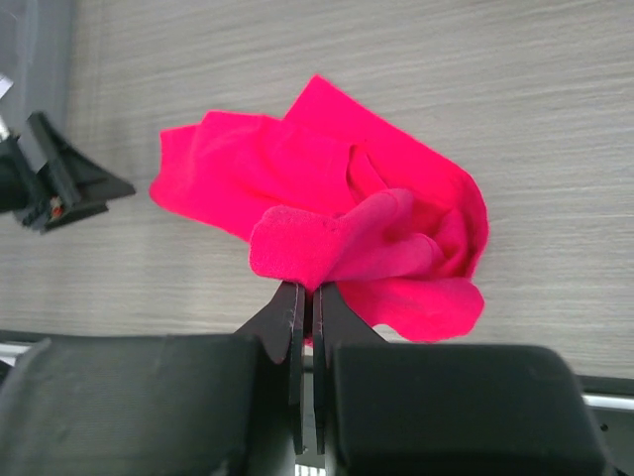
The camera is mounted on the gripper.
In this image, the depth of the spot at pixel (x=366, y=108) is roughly 45.2 cm.
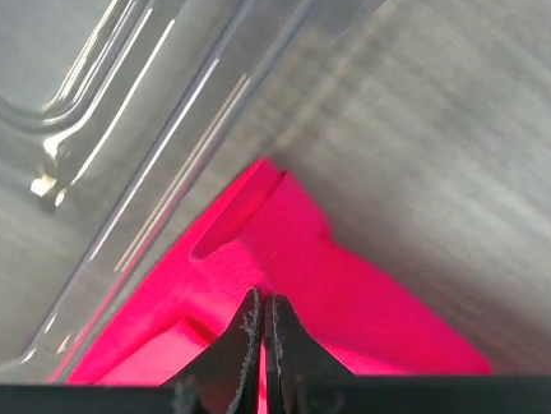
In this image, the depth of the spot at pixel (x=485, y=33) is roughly 19.5 cm.
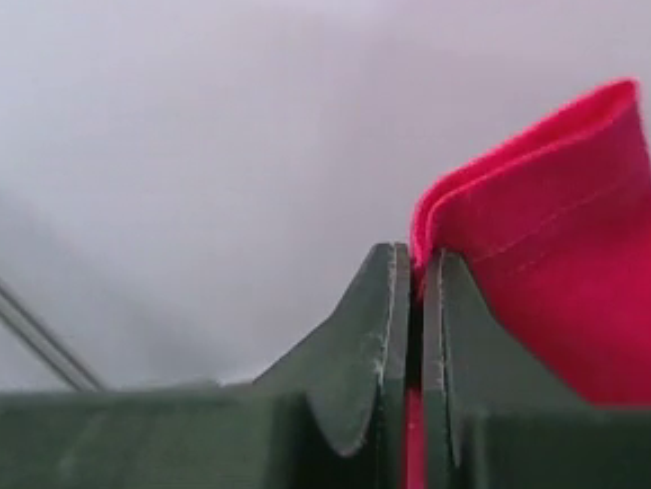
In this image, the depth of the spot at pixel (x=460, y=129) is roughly 89.8 cm.
